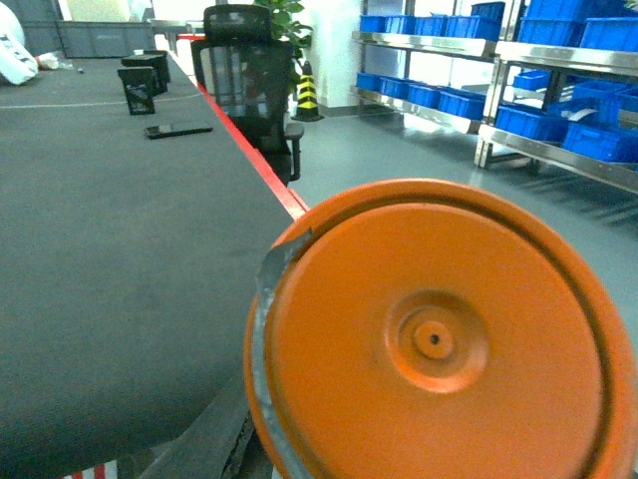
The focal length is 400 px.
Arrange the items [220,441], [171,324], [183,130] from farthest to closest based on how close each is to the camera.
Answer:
[183,130]
[171,324]
[220,441]

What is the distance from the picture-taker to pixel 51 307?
44.4cm

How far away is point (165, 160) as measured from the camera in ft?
2.907

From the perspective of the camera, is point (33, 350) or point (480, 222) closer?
point (480, 222)

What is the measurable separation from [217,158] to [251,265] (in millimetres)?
466

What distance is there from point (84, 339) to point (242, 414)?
41.0 cm

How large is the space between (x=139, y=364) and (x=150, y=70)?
109.3 cm

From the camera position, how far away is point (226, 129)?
1108 mm

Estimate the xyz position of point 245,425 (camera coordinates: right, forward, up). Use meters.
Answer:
(-0.014, 0.069, -0.031)

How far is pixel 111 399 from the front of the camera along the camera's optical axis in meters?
0.356

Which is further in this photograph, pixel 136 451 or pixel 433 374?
pixel 136 451

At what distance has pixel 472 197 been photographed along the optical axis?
65 millimetres

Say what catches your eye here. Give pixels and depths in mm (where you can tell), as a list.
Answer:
- orange cap (439,340): 72 mm
- black office chair (244,81)

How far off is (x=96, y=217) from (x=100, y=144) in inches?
17.30

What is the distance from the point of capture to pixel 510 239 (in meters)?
0.066

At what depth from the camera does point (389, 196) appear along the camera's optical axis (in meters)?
0.068

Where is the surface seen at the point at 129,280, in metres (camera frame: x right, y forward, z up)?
(-0.242, 0.490, -0.039)

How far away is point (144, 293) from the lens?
46.9 centimetres
